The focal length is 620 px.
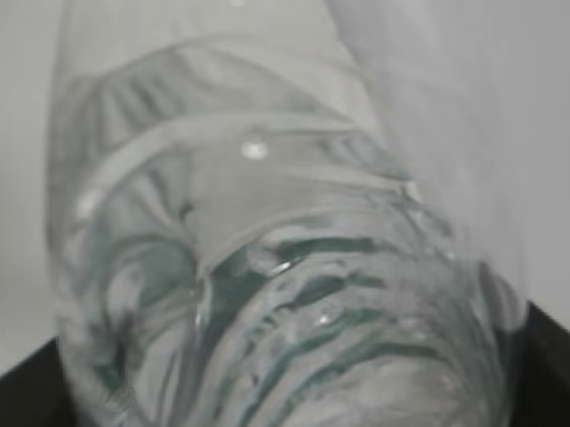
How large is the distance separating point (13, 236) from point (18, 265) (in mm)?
10

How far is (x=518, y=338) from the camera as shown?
9.0 centimetres

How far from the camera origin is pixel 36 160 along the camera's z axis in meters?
0.22

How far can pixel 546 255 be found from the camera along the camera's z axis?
1.135 ft

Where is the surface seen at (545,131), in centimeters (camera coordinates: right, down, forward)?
(14.8, -4.7, 34.7)

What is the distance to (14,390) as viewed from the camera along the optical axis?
3.12 inches

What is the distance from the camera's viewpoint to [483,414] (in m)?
0.10

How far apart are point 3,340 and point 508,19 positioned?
314 mm

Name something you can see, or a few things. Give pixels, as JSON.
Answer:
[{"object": "bottle", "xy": [286, 299]}]

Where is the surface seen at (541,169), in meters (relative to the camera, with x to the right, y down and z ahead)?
(0.146, -0.025, 0.349)

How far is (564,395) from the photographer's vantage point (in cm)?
7.5

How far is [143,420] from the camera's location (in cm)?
10.8

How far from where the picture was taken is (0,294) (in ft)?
0.64
